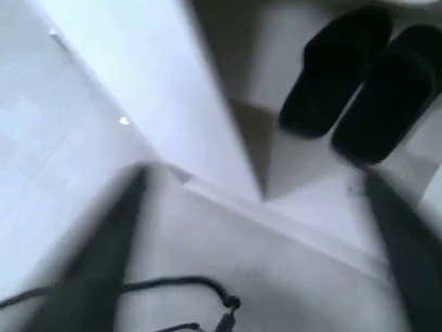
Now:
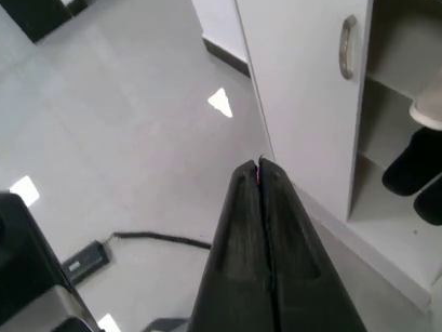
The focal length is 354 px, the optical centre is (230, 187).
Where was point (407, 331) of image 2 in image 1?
[376, 315]
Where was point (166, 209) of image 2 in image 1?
[48, 253]
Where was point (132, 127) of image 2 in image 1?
out of view
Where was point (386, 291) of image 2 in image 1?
[337, 274]
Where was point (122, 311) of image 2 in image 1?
out of view
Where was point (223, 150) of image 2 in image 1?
[105, 161]
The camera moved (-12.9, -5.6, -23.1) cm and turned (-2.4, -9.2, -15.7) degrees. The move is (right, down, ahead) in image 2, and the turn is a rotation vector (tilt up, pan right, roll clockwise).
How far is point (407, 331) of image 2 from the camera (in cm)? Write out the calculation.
In image 1: (376, 315)
Lens distortion: small
Corrected for the turn = (376, 315) rotated by (2.4, 9.2, 15.7) degrees = (402, 352)
Disparity in y = 352 − 331 = 21 px
Pixels from centre = 352 − 187 = 165 px
Depth = (focal length × move down − pixels from centre × move ahead) / disparity = (354 × (-5.6) − 165 × (-23.1)) / 21 = (-1982.4 − (-3811.5)) / 21 = 1829.1 / 21 = 87.1 cm
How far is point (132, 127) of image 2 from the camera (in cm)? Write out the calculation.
In image 1: out of view, so can't triangulate
Depth ≈ 146.9 cm
